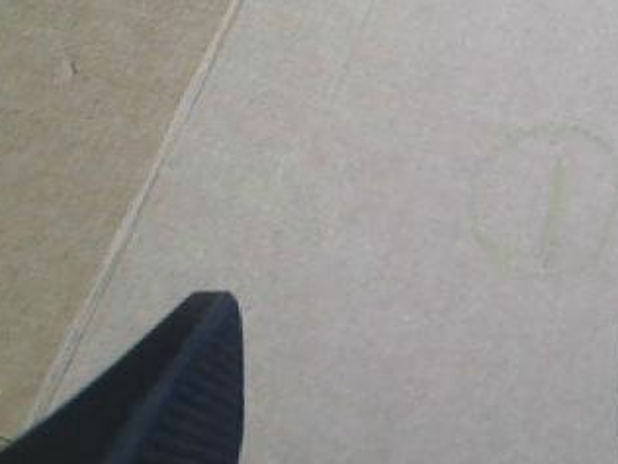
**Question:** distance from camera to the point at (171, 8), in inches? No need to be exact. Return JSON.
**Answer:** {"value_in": 14}

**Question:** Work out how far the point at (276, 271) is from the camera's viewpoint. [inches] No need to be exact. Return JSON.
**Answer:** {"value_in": 12}

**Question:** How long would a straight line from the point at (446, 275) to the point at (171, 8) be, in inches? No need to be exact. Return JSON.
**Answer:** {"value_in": 6}

